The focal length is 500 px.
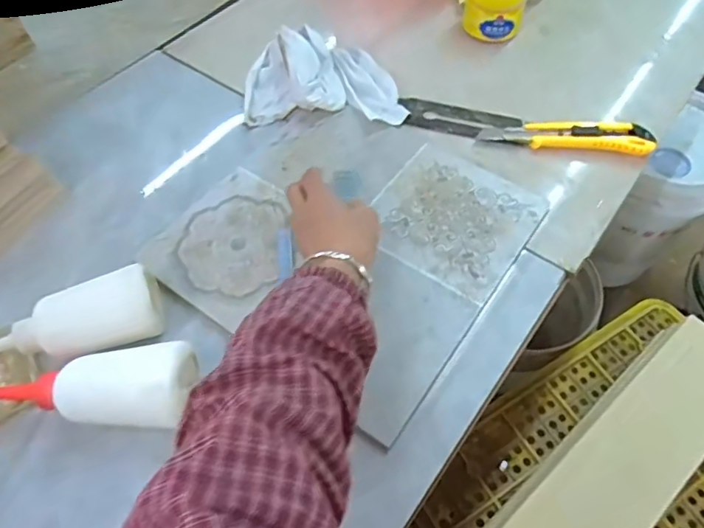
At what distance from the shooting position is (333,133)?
571mm

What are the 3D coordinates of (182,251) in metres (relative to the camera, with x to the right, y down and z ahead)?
(-0.165, -0.012, 0.491)

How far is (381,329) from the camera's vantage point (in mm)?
444

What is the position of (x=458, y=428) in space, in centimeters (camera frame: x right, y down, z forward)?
(8.5, 13.2, 40.4)

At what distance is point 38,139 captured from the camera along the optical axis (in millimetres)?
578

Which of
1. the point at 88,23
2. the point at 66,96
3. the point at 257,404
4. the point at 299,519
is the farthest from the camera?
the point at 88,23

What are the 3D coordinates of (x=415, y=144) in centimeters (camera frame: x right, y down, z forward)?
(7.2, -13.5, 56.7)

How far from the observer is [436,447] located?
15.55 inches

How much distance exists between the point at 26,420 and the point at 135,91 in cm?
41.2

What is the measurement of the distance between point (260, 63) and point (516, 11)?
0.336 metres

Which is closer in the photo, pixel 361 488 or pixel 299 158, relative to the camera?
pixel 361 488

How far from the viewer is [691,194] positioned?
0.940 m

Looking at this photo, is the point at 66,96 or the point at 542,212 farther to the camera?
the point at 66,96

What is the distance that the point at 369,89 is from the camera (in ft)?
2.019

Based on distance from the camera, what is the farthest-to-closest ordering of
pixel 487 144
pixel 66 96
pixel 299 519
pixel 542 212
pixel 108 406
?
pixel 66 96 → pixel 487 144 → pixel 542 212 → pixel 108 406 → pixel 299 519

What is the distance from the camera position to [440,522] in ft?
2.329

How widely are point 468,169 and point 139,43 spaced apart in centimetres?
49.6

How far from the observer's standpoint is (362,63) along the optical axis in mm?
636

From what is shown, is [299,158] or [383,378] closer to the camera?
[383,378]

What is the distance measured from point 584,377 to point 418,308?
0.518m

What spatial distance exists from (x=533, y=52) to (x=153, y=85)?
50.0 cm

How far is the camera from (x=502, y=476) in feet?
2.453

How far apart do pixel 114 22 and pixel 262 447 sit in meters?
0.732
